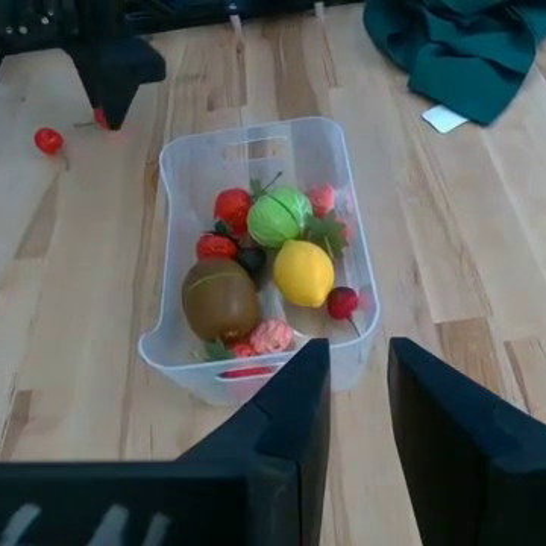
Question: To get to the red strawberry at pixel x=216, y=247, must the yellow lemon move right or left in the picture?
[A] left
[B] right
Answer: A

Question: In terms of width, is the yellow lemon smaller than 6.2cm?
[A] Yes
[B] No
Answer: A

